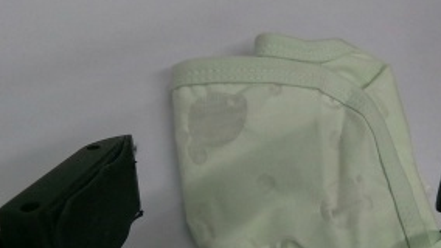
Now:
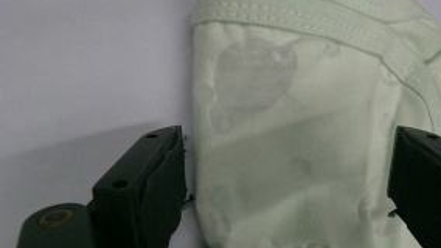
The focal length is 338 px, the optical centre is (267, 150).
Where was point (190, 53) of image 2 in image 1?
[172, 111]
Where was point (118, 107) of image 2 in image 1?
hidden
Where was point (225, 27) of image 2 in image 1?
[192, 88]
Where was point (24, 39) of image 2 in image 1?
[58, 120]
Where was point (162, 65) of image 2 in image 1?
[152, 122]
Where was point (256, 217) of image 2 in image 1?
[235, 224]
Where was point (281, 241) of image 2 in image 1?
[257, 240]
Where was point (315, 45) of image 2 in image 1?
[261, 89]
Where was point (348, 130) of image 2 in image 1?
[301, 148]
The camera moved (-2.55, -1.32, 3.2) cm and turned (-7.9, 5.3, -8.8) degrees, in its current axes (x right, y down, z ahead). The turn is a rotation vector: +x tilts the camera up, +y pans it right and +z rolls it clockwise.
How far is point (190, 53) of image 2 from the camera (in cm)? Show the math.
In image 1: (172, 111)
Lens distortion: small
Without the rotation = (172, 111) rotated by (7.9, -5.3, 8.8) degrees = (145, 43)
Disparity in x = 145 - 190 = -45 px
Pixels from centre = 145 - 267 = -122 px
Depth = (focal length · move right - pixels from centre · move ahead) / disparity = (338 · (-2.55) - (-122) · 3.2) / (-45) = (-861.9 - (-390.4)) / (-45) = -471.5 / (-45) = 10.5 cm
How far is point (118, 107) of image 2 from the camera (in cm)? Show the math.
In image 1: hidden, so can't triangulate
Depth ≈ 9.4 cm
